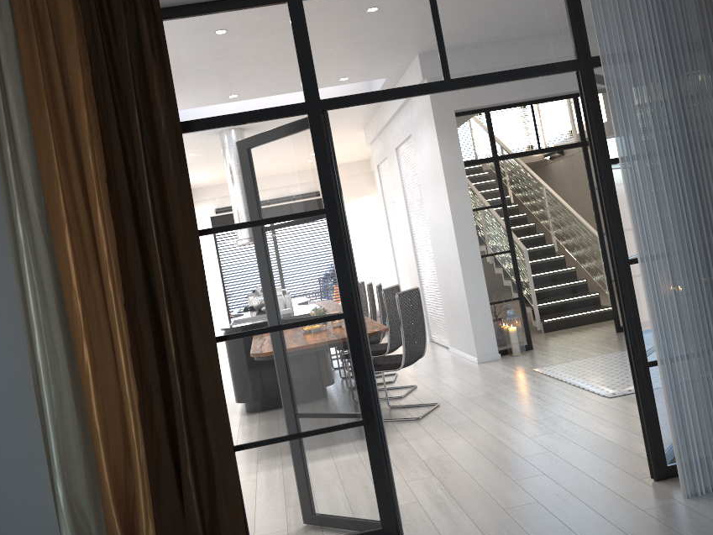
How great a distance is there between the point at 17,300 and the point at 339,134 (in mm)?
9363

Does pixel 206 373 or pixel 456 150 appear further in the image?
pixel 456 150

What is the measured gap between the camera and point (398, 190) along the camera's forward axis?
1054 cm

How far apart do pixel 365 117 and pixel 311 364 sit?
791cm

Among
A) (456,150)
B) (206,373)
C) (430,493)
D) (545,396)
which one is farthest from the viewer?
(456,150)

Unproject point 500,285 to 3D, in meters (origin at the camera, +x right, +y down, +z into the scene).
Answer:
(1.58, 0.19, 8.21)

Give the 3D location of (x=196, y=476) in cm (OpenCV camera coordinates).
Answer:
(-68, 89, 317)

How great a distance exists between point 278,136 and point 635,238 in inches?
69.0

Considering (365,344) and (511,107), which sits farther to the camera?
(511,107)

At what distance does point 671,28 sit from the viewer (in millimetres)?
3529

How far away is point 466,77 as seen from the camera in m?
3.67

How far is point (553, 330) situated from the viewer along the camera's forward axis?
9275mm

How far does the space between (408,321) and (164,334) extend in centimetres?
317

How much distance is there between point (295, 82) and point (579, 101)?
18.3 feet

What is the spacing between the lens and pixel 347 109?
10.2m

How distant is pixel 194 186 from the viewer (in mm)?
3523

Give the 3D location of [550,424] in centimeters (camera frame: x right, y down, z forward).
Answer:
(132, 107, 515)

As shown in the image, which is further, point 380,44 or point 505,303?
point 505,303

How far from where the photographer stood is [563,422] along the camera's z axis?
514cm

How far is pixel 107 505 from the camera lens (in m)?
3.09

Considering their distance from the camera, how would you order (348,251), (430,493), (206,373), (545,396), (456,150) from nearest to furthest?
1. (206,373)
2. (348,251)
3. (430,493)
4. (545,396)
5. (456,150)

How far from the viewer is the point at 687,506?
3.43 meters

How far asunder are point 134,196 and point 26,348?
810 millimetres
